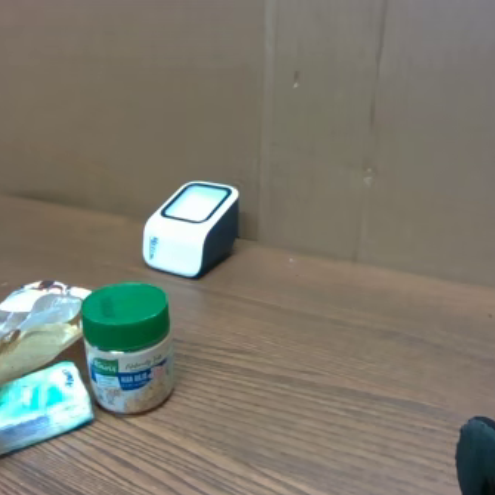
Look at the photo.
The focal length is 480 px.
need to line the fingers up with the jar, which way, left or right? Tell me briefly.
I'm going with left.
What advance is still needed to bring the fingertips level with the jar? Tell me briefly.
22.1 cm in the pointing direction.
